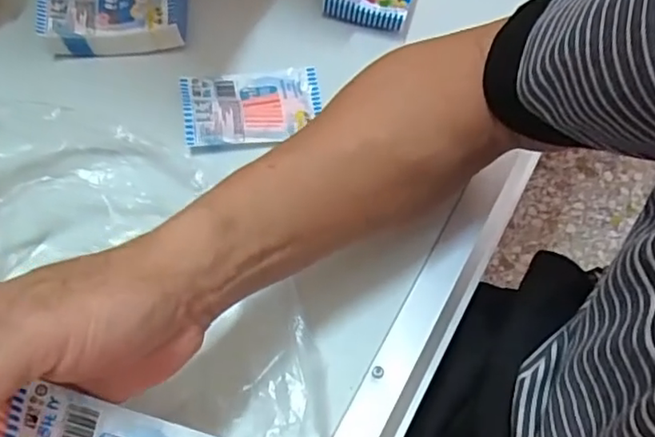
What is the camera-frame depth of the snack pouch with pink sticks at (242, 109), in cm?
44.4
